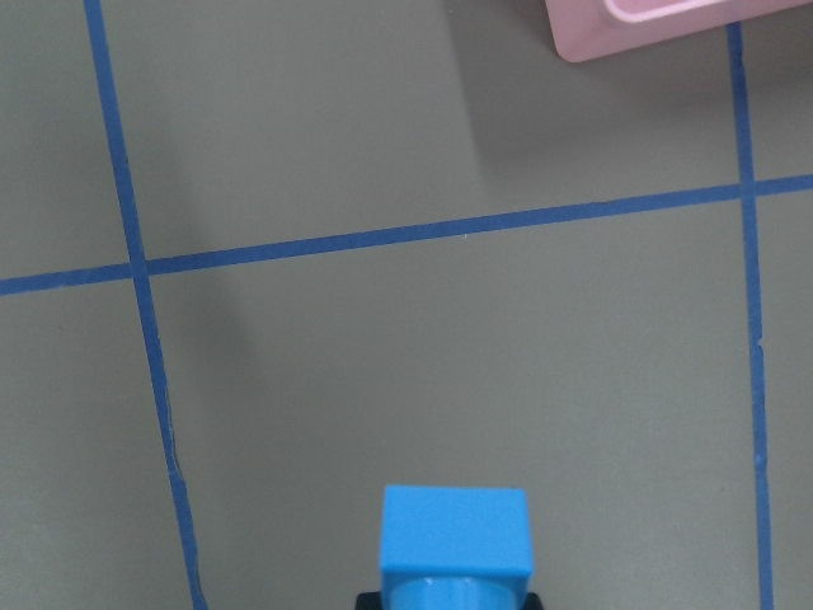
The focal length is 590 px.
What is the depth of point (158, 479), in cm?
39.6
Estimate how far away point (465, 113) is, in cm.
37.6
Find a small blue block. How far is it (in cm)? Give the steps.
Position in the image: (455, 543)
Opposite edges: (381, 547), (531, 547)
Size in the image = 531 - 381 = 150 px
Actual size ≈ 3.5 cm
Depth = focal length × actual size / size in the image = 590 × 3.5 / 150 = 13.8 cm
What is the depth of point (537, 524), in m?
0.411
